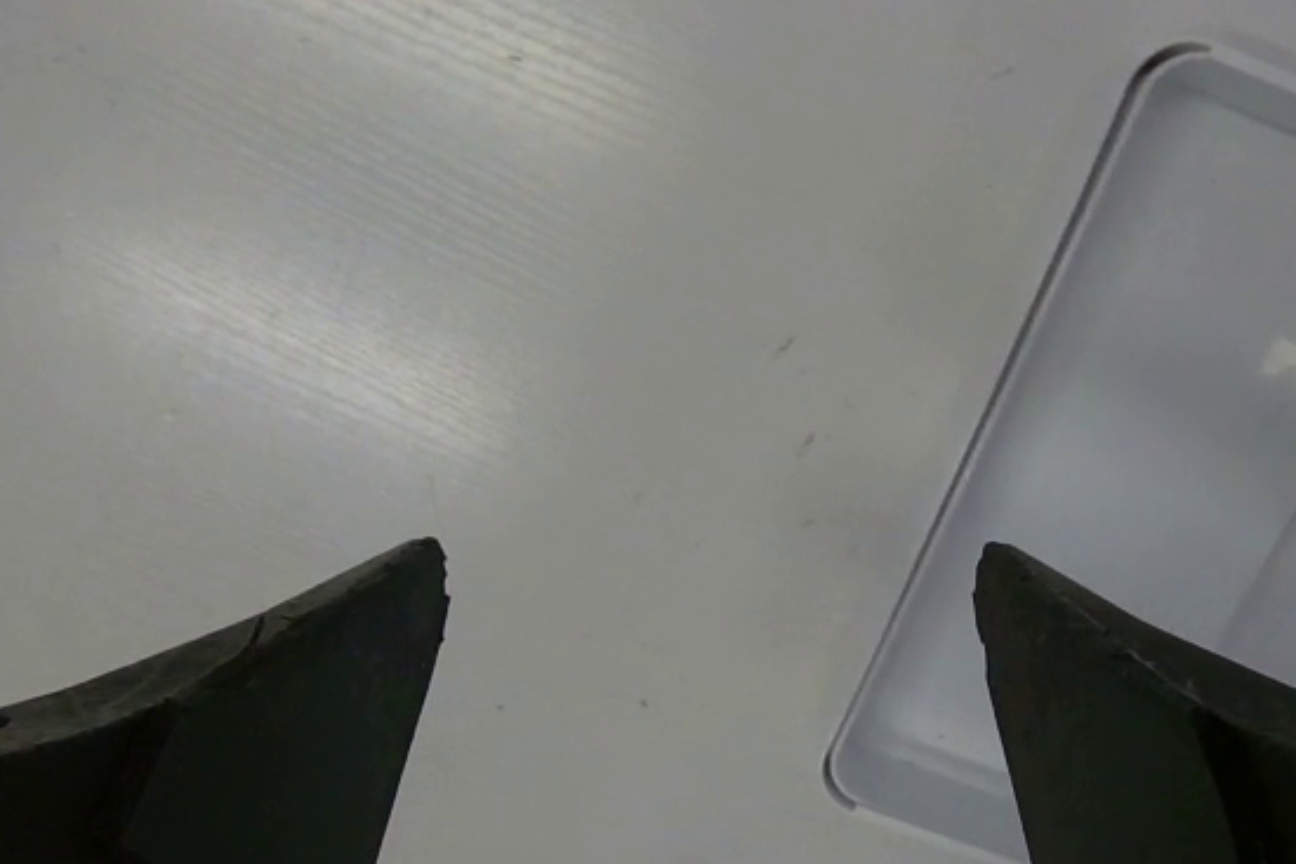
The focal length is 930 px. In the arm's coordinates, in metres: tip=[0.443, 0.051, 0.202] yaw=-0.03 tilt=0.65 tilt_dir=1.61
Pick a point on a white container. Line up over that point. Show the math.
White container: pixel (1264, 222)
Where the gripper would land: (758, 383)
Gap right in the image ≈ 0.166 m
Gap up in the image ≈ 0.057 m
Image right, in the arm's axes = (cos(yaw), sin(yaw)) = (cos(-0.03), sin(-0.03)) = (1.000, -0.030)
Image up, in the arm's axes = (-sin(yaw), cos(yaw)) = (0.030, 1.000)
Move = gap right × image right + gap up × image up = 0.166 × (1.000, -0.030) + 0.057 × (0.030, 1.000) = (0.168, 0.052) m
New position = tip + move = (0.443, 0.051) + (0.168, 0.052) = (0.611, 0.103) m
Length of the move = √(0.168² + 0.052²) = 0.176 m
Lined up before moving (within 0.02 m)? 0.176 ≥ 0.02, so no
